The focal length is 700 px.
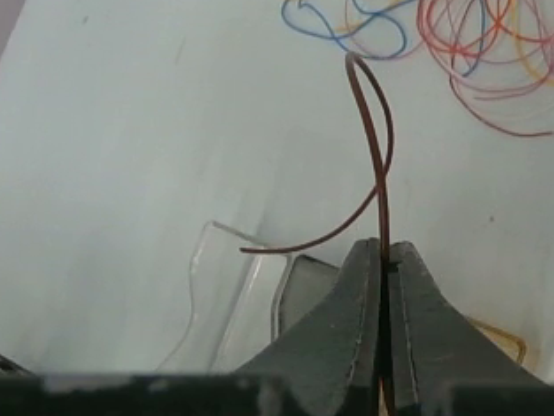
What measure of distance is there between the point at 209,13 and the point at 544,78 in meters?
0.32

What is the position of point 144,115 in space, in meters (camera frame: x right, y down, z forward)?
(-0.119, -0.085, 0.658)

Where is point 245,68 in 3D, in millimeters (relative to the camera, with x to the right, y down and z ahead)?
(-26, -121, 607)

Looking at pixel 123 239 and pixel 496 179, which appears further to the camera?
pixel 123 239

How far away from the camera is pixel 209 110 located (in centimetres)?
61.8

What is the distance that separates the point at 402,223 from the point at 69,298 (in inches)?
12.72

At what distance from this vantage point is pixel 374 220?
1.671ft

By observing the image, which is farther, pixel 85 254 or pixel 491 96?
pixel 85 254

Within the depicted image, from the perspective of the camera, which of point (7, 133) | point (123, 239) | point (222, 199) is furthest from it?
point (7, 133)

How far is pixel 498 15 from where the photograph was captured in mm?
489

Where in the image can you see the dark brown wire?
(384, 192)

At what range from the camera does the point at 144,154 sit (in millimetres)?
647

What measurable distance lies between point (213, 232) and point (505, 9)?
0.29 m

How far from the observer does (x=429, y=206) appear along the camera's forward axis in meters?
0.49

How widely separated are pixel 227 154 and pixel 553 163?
0.27 meters

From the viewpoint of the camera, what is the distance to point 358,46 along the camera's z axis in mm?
550

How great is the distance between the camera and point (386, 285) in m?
0.12

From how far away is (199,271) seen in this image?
587 mm
